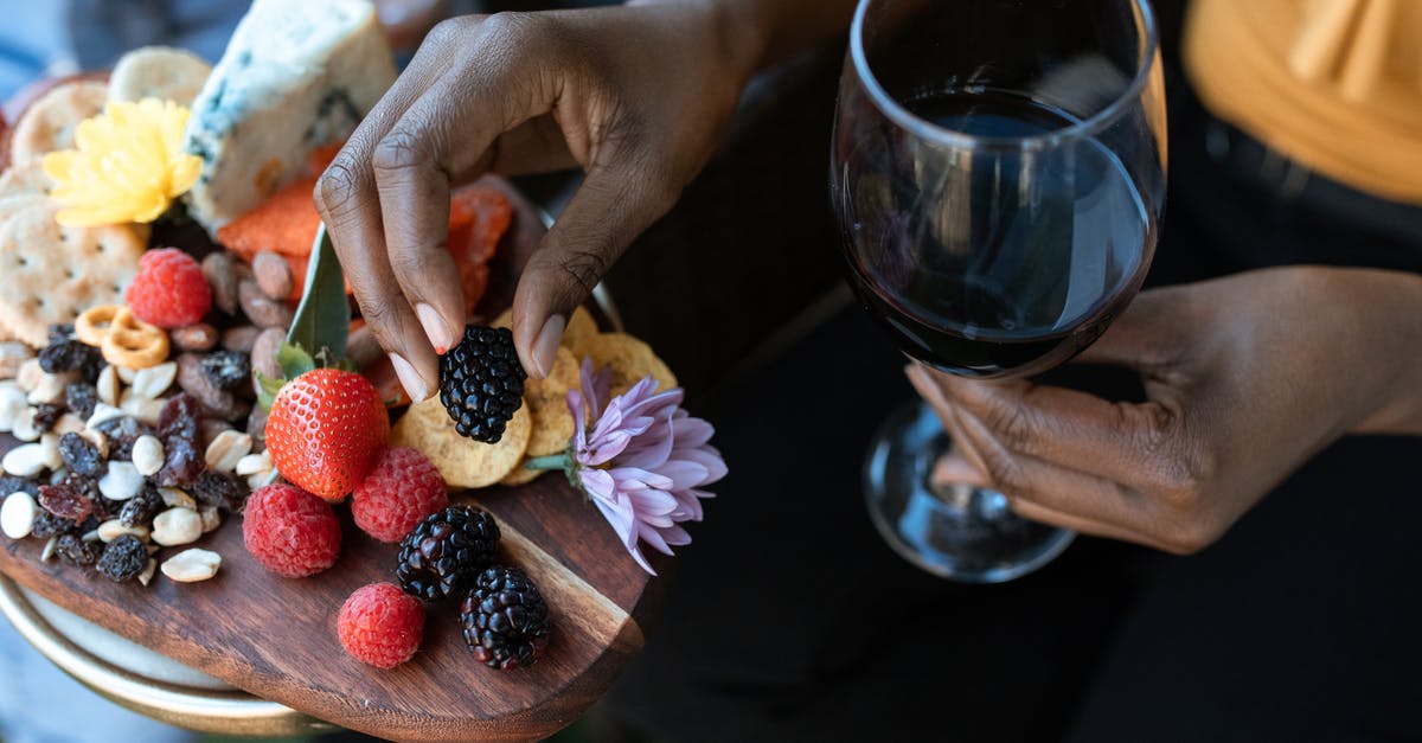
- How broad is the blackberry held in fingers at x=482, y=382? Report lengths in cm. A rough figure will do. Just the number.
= 2
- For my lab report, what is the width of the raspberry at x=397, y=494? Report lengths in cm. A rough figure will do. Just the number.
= 2
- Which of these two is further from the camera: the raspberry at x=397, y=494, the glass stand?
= glass stand
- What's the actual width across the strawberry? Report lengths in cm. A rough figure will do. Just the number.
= 3
